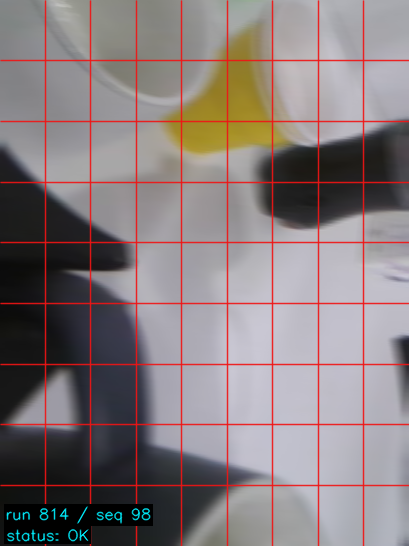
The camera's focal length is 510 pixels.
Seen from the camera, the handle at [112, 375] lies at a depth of 79 mm.
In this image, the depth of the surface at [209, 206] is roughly 323 mm.
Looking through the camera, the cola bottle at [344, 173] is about 322 mm away.
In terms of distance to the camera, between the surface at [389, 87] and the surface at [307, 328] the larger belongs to the surface at [389, 87].
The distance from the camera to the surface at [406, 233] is 471 mm.
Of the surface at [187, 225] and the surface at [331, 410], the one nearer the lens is the surface at [187, 225].
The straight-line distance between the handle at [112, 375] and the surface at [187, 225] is 232 mm.
